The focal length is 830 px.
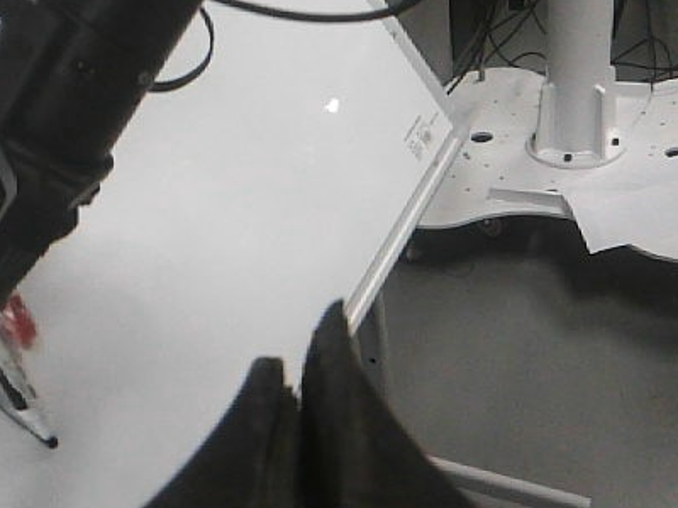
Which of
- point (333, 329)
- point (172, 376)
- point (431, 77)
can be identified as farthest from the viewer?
point (431, 77)

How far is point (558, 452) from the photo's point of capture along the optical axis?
1353mm

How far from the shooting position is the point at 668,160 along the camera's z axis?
1.73m

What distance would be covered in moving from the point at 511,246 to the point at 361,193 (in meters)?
1.18

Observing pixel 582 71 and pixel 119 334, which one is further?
pixel 582 71

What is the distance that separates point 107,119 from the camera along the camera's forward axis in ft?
1.10

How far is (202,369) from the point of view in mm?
483

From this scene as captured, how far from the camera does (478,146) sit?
1876mm

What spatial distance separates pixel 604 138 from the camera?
1764 millimetres

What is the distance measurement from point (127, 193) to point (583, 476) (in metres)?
1.04

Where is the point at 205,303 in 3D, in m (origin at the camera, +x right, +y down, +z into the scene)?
(-0.080, 0.030, 0.498)

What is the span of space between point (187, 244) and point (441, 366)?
1096mm

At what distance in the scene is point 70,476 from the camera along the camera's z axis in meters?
0.41

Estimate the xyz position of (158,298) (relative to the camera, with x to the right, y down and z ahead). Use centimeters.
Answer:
(-10.3, 2.6, 47.3)

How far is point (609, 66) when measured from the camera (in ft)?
5.68

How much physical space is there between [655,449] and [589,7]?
0.83 m

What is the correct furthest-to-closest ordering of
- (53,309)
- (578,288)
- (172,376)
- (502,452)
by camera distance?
(578,288) > (502,452) > (172,376) > (53,309)

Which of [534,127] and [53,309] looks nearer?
[53,309]

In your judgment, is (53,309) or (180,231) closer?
(53,309)

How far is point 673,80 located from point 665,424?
0.98m

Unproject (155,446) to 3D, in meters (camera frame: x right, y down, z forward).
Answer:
(-0.098, 0.103, 0.445)

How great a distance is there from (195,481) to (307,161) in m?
0.53

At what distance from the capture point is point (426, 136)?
2.534ft
